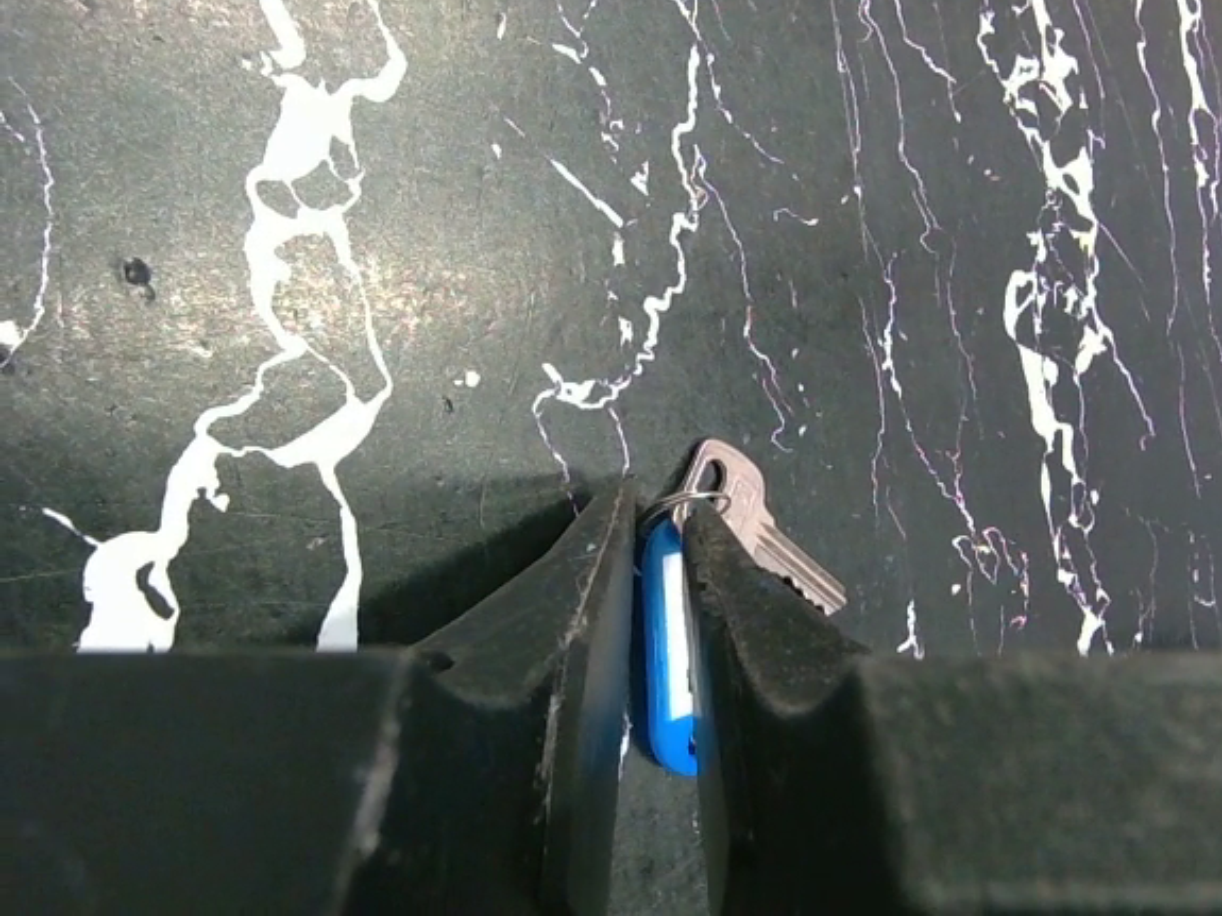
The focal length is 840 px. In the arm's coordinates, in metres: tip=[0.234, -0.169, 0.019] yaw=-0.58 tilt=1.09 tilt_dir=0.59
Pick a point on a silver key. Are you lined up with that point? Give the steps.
Silver key: pixel (738, 485)
Where the gripper would land if lowered straight down: (639, 516)
Error right in the picture ≈ 0.023 m
Error up in the picture ≈ 0.005 m
Picture right, in the arm's axes = (cos(yaw), sin(yaw)) = (cos(-0.58), sin(-0.58)) = (0.836, -0.548)
Picture up, in the arm's axes = (-sin(yaw), cos(yaw)) = (0.548, 0.836)
Move = error right * picture right + error up * picture up = 0.023 * (0.836, -0.548) + 0.005 * (0.548, 0.836) = (0.022, -0.008) m
Goal = tip + move = (0.234, -0.169) + (0.022, -0.008) = (0.256, -0.177) m
Length of the move = sqrt(0.022^2 + (-0.008)^2) = 0.023 m
Lined up (within 0.02 m)? 0.023 >= 0.02, so no
